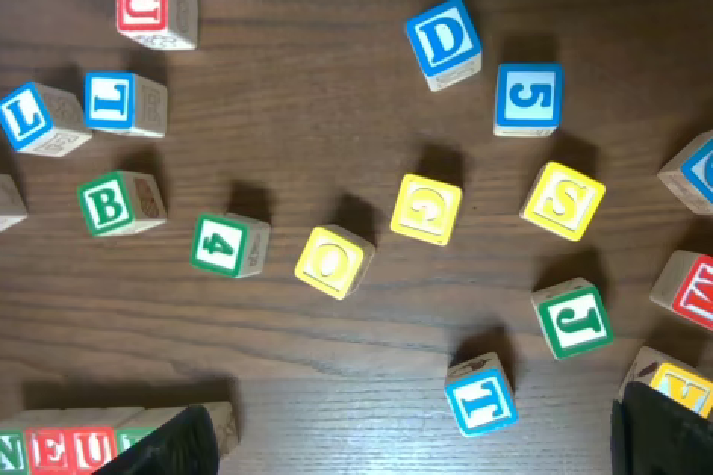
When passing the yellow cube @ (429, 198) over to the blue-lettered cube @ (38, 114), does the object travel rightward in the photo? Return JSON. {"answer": "no"}
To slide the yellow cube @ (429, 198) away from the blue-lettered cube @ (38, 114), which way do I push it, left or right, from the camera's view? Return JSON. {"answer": "right"}
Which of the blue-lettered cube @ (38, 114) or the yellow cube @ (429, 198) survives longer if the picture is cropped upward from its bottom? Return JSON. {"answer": "the blue-lettered cube"}
